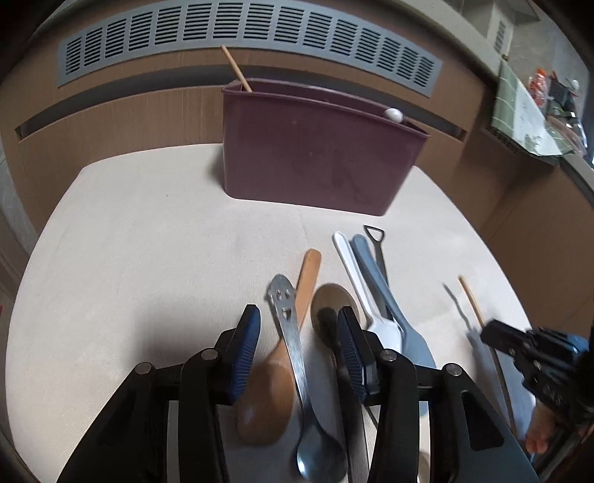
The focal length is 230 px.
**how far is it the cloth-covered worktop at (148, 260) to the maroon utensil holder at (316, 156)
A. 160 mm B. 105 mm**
A

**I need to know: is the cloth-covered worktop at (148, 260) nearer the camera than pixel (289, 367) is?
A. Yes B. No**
B

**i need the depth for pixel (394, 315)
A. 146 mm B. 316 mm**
A

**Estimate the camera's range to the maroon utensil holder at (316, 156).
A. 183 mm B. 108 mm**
A

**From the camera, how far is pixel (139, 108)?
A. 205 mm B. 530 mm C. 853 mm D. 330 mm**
A

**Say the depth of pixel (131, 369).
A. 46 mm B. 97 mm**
B

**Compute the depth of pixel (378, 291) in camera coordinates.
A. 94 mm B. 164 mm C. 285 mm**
B

